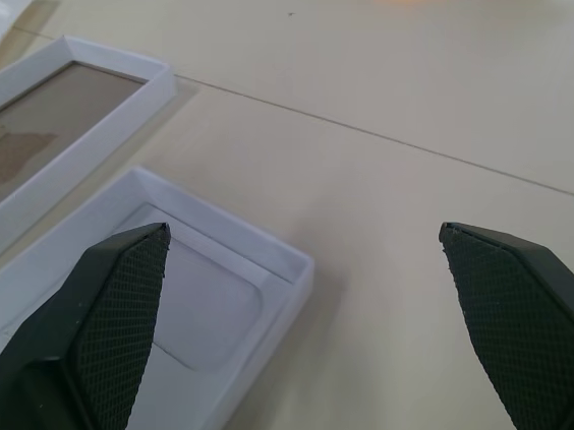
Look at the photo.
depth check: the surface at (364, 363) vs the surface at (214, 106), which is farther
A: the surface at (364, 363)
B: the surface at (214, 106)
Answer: B
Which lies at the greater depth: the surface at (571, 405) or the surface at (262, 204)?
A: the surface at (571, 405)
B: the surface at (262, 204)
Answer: B
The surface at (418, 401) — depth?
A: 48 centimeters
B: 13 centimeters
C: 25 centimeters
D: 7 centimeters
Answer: B
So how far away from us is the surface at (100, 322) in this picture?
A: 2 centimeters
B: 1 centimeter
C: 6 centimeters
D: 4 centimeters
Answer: C
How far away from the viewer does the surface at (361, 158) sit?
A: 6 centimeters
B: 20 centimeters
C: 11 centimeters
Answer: B
